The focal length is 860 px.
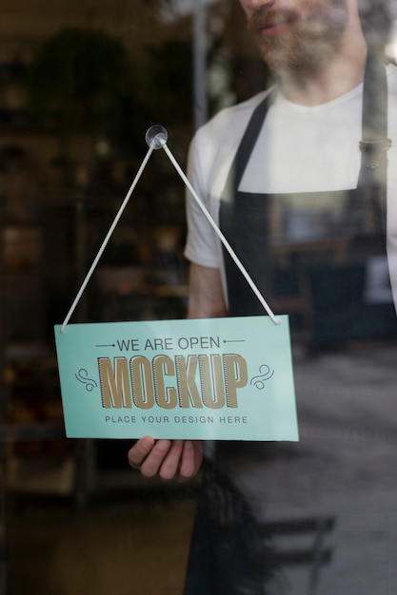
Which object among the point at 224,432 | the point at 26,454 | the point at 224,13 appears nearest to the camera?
the point at 224,432

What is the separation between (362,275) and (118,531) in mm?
832

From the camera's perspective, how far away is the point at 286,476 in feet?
3.71

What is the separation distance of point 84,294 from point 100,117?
4.33 feet

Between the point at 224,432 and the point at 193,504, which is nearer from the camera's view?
the point at 224,432

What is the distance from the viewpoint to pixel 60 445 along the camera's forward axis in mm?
2881

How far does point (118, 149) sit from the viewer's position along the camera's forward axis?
222 centimetres

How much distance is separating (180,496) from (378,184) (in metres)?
0.75

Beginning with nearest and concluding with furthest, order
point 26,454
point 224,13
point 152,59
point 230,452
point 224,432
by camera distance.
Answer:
point 224,432, point 230,452, point 224,13, point 152,59, point 26,454

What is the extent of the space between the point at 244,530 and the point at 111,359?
326mm

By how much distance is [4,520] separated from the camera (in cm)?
229

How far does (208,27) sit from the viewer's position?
188 centimetres

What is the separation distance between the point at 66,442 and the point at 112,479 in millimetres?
707

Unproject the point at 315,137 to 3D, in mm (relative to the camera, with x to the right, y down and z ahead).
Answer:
(145, -199, 1073)

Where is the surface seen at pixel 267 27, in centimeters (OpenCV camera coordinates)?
(9, -35, 111)

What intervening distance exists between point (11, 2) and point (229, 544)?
7.84 ft

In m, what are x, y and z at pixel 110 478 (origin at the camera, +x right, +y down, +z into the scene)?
(-0.20, 0.42, 2.02)

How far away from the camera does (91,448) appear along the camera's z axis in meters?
2.08

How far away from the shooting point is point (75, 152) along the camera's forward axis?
2885 millimetres

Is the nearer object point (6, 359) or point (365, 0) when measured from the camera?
point (365, 0)

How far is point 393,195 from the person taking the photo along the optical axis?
1005 mm

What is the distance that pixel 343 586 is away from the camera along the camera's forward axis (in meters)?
1.07

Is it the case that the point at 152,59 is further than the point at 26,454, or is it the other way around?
the point at 26,454
